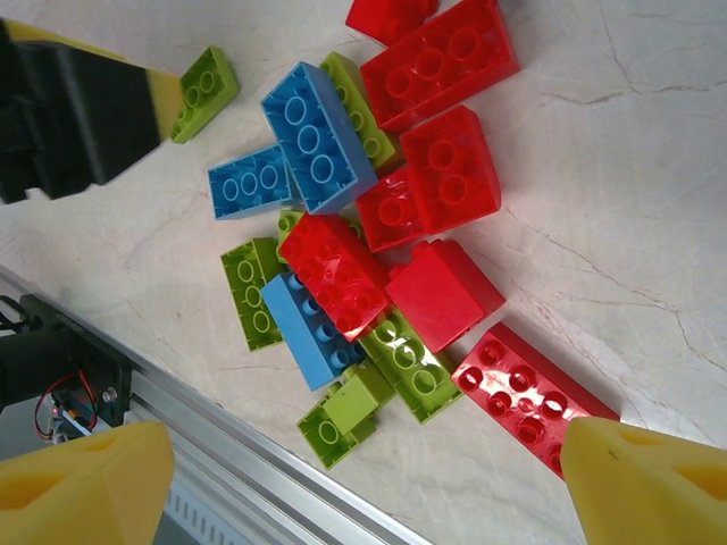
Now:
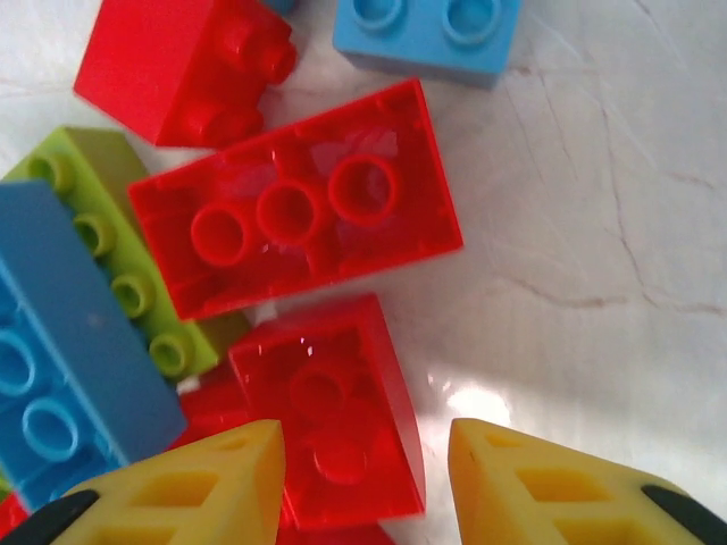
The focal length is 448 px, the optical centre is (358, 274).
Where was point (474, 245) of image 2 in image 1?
[530, 81]
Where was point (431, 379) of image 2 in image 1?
[511, 167]
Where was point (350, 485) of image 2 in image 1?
[458, 206]
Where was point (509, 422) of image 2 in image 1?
[559, 186]
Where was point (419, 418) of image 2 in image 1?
[505, 192]
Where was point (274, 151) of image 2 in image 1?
[424, 37]
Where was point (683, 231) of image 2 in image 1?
[650, 45]
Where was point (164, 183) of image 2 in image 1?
[376, 62]
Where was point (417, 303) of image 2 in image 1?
[501, 120]
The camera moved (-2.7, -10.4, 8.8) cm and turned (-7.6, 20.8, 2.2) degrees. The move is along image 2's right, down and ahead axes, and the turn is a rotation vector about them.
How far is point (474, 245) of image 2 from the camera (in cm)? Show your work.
In image 1: (530, 81)
Lens distortion: small
Without the rotation = (530, 81) rotated by (7.6, -20.8, -2.2) degrees = (356, 18)
Disparity in y = 18 - 245 = -227 px
Pixels from centre = 18 - 274 = -256 px
Depth = (focal length * move down - pixels from centre * move ahead) / disparity = (448 * (-10.4) - (-256) * 8.8) / (-227) = (-4659.2 - (-2252.8)) / (-227) = -2406.4 / (-227) = 10.6 cm
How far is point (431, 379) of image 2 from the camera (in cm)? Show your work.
In image 1: (511, 167)
Lens distortion: small
Without the rotation = (511, 167) rotated by (7.6, -20.8, -2.2) degrees = (340, 106)
Disparity in y = 106 - 379 = -273 px
Pixels from centre = 106 - 274 = -168 px
Depth = (focal length * move down - pixels from centre * move ahead) / disparity = (448 * (-10.4) - (-168) * 8.8) / (-273) = (-4659.2 - (-1478.4)) / (-273) = -3180.8 / (-273) = 11.7 cm
